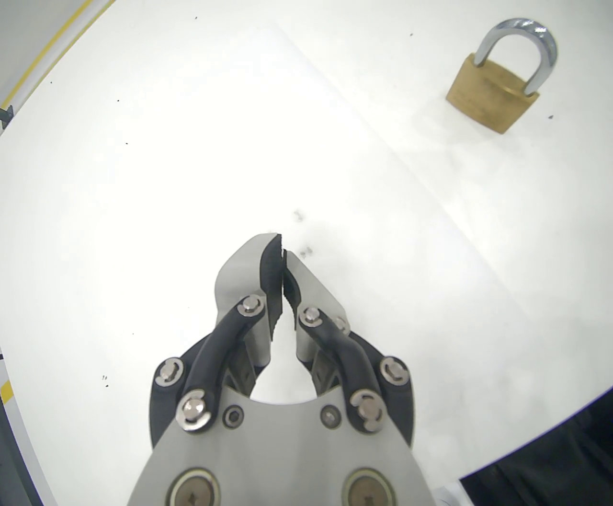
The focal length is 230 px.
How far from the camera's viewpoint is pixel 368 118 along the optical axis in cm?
16.4

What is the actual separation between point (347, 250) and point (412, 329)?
6.5cm

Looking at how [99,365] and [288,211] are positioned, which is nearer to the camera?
[288,211]

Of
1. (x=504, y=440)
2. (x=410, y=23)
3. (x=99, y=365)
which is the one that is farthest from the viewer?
(x=99, y=365)

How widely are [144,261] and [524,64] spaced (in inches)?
13.18

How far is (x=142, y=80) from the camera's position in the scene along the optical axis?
226 millimetres

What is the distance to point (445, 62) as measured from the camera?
0.506 feet

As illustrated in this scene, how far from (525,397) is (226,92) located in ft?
1.031

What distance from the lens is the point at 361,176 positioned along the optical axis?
0.527ft

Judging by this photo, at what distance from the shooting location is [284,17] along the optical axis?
0.191 m

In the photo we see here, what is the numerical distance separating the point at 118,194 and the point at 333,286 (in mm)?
222

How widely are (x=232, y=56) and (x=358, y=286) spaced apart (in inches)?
9.05

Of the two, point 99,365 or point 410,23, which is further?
point 99,365

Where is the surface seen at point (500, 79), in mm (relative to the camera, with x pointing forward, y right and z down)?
(117, 120, -100)

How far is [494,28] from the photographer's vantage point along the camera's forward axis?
10.0cm

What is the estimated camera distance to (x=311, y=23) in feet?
0.603

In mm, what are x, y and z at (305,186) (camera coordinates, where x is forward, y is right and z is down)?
(170, 11, -51)

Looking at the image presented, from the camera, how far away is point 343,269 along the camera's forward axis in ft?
0.518

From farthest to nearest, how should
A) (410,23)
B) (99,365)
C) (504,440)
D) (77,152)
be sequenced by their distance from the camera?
(77,152), (99,365), (410,23), (504,440)

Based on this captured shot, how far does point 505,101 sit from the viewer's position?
12.2 centimetres

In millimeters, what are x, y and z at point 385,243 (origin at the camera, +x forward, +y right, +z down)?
(153, 64, -8)

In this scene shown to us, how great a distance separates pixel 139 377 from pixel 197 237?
131 millimetres

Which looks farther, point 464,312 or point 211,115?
point 211,115
